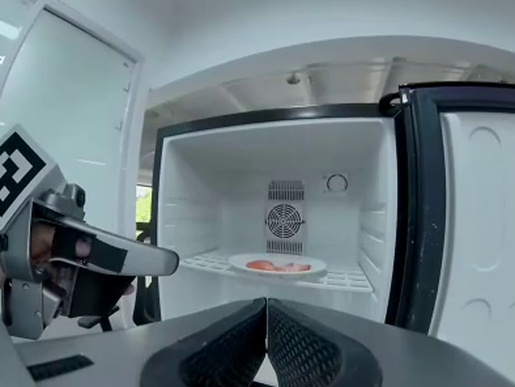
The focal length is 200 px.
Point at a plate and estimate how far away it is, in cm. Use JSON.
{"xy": [316, 268], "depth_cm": 32.0}
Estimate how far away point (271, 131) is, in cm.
28.8
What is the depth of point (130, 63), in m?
1.18
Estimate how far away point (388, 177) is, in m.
0.23
